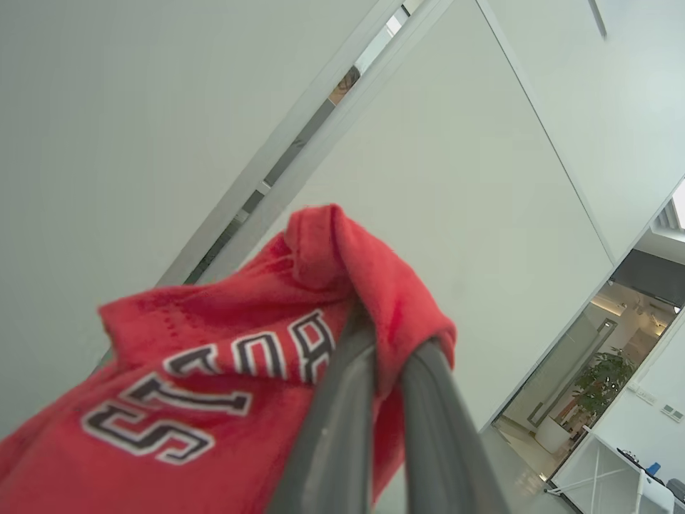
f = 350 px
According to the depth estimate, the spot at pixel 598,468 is 282.5 cm from the camera.
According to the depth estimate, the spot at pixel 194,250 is 58.0 cm from the camera.
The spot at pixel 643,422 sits 263.2 cm from the camera.
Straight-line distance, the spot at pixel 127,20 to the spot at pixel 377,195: 42.2 cm.
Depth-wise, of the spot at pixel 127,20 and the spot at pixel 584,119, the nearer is the spot at pixel 127,20.
